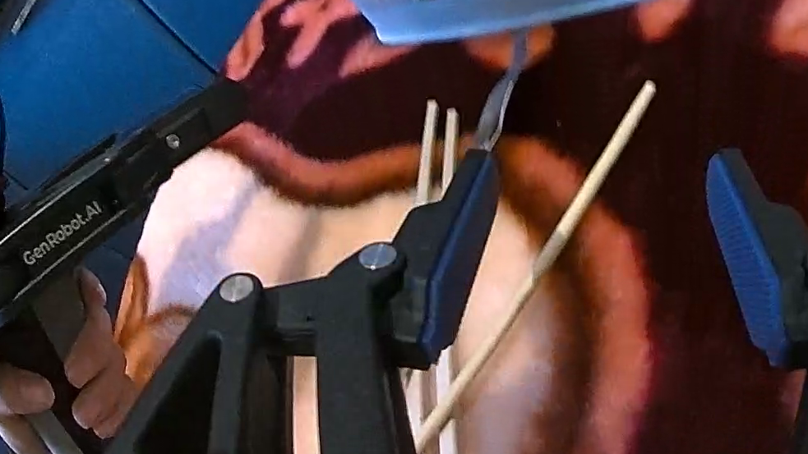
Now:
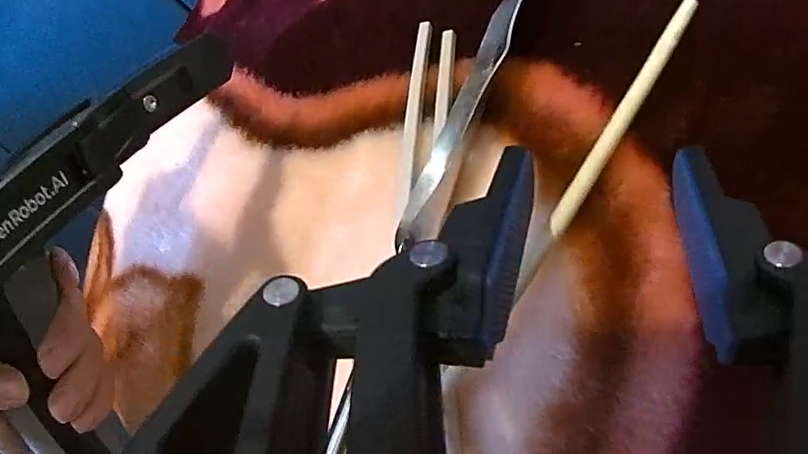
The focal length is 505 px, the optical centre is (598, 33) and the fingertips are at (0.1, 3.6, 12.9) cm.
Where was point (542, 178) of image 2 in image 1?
[528, 235]
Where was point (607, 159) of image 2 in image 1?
[580, 218]
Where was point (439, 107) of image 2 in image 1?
[445, 175]
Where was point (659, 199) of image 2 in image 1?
[619, 250]
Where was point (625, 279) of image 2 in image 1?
[591, 314]
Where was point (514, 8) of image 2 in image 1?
[507, 91]
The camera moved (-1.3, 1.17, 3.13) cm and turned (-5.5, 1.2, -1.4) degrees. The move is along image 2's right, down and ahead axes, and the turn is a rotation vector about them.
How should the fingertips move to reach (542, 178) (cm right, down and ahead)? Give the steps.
In image 1: (528, 235)
Lens distortion: too large to triangulate
Depth ≈ 13.2 cm
Right of the camera = (x − centre x) × depth ÷ focal length = (542 − 598) × 13.2 ÷ 505 = -1.5 cm
Down from the camera = (y − centre y) × depth ÷ focal length = (178 − 33) × 13.2 ÷ 505 = 3.8 cm
From the fingertips = (right, down, depth) − fingertips = (-1.5, 3.8, 13.2) − (0.1, 3.6, 12.9) = (-1.6, 0.2, 0.3) cm
Between the fingers? yes
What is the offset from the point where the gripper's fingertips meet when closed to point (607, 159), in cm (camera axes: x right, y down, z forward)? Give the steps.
In image 1: (580, 218)
Lens distortion: small
With the camera's turn undone = (580, 218) rotated by (5.5, -1.2, 1.4) degrees = (566, 164)
Parallax in x = 566 − 607 = -41 px
Pixels from centre = 566 − 598 = -32 px
Depth = (focal length × move right − pixels from centre × move ahead) ÷ parallax = (505 × (-1.3) − (-32) × 3.13) ÷ (-41) = (-656.5 − (-100.16)) ÷ (-41) = -556.34 ÷ (-41) = 13.6 cm
Right of the camera = (x − centre x) × depth ÷ focal length = (607 − 598) × 13.6 ÷ 505 = 0.2 cm
Down from the camera = (y − centre y) × depth ÷ focal length = (159 − 33) × 13.6 ÷ 505 = 3.4 cm
From the fingertips = (right, down, depth) − fingertips = (0.2, 3.4, 13.6) − (0.1, 3.6, 12.9) = (0.1, -0.2, 0.7) cm
Between the fingers? maybe
